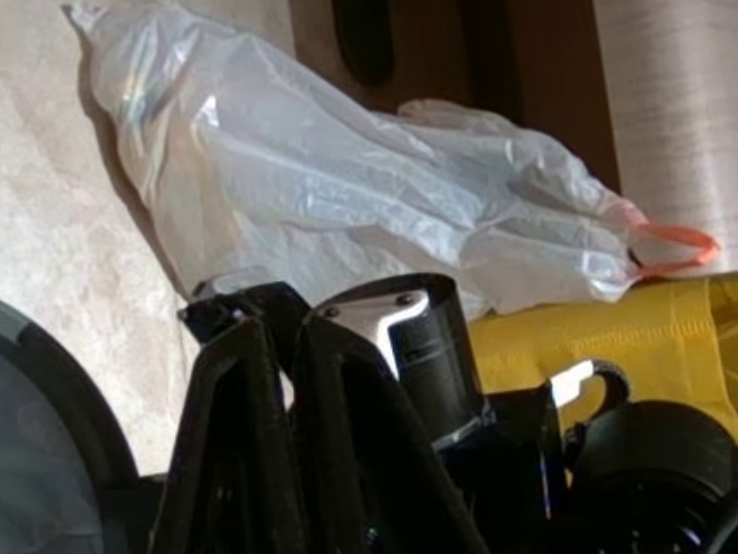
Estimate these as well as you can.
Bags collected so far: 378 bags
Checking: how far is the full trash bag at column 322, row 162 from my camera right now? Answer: About 910 millimetres from the camera.
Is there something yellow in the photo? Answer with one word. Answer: Yes
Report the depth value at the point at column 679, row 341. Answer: The point at column 679, row 341 sits about 891 millimetres away.
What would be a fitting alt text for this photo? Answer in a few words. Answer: Black gripper near a translucent plastic bag
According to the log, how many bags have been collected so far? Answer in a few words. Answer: 378 bags
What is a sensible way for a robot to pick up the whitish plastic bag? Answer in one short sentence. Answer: Grip it by the drawstring loop and lift slowly so the thin plastic doesn't tear.
